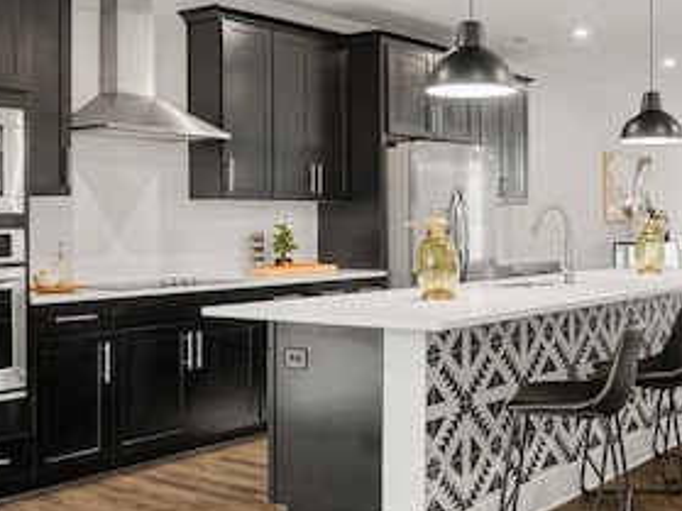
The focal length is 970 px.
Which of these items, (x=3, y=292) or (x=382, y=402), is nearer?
(x=382, y=402)

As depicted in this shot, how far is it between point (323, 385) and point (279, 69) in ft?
10.1

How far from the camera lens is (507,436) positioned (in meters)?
3.86

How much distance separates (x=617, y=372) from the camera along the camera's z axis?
3.18 metres

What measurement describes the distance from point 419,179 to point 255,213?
43.3 inches

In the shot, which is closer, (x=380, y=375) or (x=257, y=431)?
(x=380, y=375)

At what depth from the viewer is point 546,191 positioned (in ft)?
30.6

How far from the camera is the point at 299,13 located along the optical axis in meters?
6.75

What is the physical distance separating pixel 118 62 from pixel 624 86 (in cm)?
650

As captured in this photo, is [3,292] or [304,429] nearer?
[304,429]

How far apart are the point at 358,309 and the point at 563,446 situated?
1308 mm

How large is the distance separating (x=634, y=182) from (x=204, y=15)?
640 cm

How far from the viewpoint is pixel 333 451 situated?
12.0ft

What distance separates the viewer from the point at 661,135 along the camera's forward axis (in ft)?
17.5

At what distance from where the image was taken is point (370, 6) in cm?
663

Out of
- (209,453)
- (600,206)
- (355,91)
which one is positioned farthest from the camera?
(600,206)

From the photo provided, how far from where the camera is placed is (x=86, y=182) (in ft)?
18.1

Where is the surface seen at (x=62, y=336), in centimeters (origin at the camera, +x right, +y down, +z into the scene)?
(-128, 38, 478)

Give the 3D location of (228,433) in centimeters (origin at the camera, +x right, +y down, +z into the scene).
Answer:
(-61, 99, 554)

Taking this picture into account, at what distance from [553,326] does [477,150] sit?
3092 millimetres

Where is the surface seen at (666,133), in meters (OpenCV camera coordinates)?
(1.86, -0.70, 5.32)

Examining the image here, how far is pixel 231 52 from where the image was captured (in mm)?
5943

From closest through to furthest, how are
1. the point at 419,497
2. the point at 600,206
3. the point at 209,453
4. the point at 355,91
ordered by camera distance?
the point at 419,497
the point at 209,453
the point at 355,91
the point at 600,206
